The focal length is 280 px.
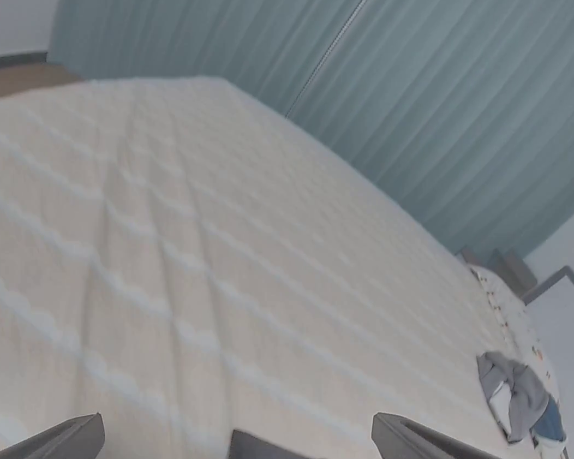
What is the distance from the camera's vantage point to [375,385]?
0.333 m

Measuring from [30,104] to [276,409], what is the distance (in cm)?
55.1

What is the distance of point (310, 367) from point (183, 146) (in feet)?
1.361

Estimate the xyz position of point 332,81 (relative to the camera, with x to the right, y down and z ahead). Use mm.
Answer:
(238, -741, 1380)

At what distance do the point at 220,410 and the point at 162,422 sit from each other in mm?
51

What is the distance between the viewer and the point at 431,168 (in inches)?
59.55

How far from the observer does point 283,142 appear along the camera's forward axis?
868mm

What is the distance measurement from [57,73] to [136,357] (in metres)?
2.063

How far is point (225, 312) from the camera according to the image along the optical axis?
0.898 feet

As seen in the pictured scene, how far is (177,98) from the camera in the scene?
66.8 cm

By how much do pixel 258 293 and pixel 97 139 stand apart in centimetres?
32.2

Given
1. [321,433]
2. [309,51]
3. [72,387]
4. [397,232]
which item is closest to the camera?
[72,387]

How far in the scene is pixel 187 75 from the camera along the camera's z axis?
1.437 meters

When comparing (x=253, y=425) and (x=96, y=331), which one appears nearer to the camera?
(x=96, y=331)

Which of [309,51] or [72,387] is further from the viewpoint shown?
[309,51]

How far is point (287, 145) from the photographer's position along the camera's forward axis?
87.0 cm

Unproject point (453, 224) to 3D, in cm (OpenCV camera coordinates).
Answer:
(100.8, -6.2, 163.9)

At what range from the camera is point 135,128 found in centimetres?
43.7

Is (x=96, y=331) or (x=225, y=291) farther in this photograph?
(x=225, y=291)

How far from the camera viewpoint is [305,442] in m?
0.219

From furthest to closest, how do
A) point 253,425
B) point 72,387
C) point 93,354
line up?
1. point 253,425
2. point 93,354
3. point 72,387

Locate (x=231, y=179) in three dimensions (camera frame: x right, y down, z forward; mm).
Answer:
(-94, -89, 492)

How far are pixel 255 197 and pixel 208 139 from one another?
7.22 inches
